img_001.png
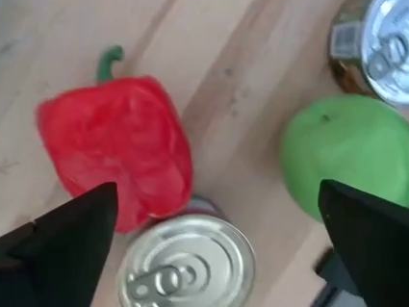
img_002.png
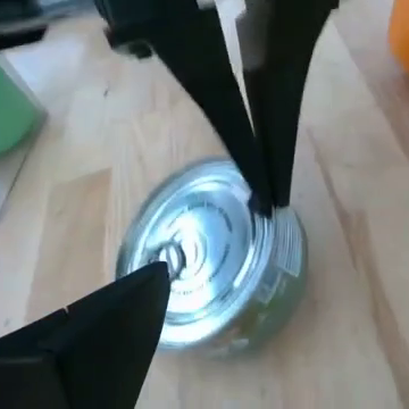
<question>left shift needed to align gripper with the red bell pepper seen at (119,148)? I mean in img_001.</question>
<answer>yes</answer>
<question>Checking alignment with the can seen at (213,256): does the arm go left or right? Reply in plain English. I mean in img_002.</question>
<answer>Left, that's it.</answer>
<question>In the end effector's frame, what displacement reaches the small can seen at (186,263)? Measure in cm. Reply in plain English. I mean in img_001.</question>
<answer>Should be 1.1 centimeters left, 7.8 centimeters down and 5.1 centimeters forward.</answer>
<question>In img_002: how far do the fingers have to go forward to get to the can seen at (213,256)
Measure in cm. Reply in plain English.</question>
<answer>Around 3.4 centimeters forward.</answer>
